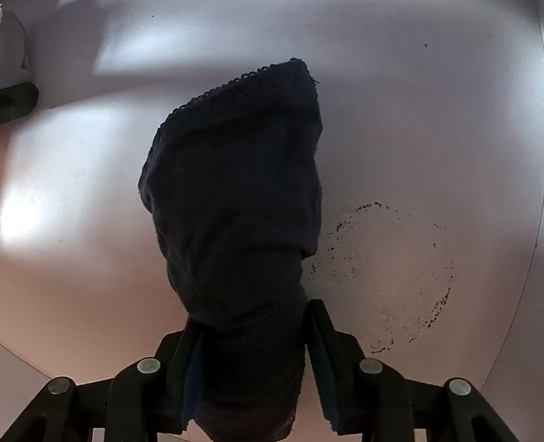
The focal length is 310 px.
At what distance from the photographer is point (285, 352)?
92 mm

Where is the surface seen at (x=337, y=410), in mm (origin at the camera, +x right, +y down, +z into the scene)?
(16, 45, 62)

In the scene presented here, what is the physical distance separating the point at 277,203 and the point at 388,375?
0.05 m

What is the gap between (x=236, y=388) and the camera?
0.297ft

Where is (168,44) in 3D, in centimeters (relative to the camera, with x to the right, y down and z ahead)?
(-4.9, -8.5, 12.2)

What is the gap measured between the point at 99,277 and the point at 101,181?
4.9cm

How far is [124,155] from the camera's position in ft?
0.42

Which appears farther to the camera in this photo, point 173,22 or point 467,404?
point 173,22

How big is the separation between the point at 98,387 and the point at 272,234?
0.06m

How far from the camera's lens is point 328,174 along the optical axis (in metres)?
0.12

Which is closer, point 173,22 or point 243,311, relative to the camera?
point 243,311

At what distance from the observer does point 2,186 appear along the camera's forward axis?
0.443ft

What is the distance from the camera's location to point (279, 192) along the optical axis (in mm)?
81

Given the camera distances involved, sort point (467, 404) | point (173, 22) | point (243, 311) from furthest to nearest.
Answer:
point (173, 22) > point (243, 311) > point (467, 404)

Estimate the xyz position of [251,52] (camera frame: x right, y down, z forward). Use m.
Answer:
(-0.008, -0.075, 0.121)

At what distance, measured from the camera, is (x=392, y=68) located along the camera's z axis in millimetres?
118

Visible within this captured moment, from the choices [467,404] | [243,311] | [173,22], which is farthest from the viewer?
[173,22]

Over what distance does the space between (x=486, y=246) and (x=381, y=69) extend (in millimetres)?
97

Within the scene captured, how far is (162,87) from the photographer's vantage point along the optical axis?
125 millimetres

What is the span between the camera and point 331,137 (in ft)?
0.40

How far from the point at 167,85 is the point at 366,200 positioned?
102 millimetres

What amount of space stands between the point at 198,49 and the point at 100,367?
6.97 inches
